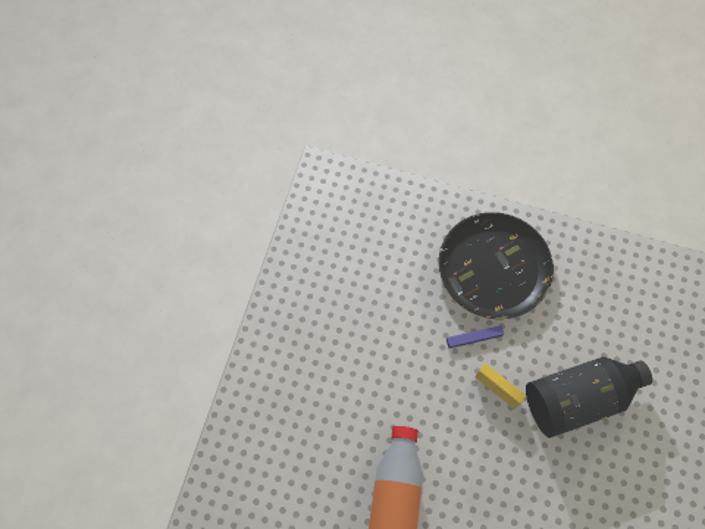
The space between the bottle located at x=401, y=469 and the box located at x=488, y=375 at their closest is 10.2 cm.
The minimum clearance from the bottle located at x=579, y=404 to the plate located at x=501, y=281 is 8.3 cm.
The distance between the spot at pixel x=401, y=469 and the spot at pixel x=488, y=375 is 15.6 cm.
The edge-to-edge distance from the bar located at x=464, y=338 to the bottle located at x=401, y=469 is 11.5 cm.
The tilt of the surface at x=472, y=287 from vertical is 90°.
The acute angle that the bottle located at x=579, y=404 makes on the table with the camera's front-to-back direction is 67°.
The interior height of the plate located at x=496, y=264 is 1.5 cm.
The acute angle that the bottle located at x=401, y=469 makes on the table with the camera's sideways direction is 81°.
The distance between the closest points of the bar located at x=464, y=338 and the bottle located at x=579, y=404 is 7.2 cm.
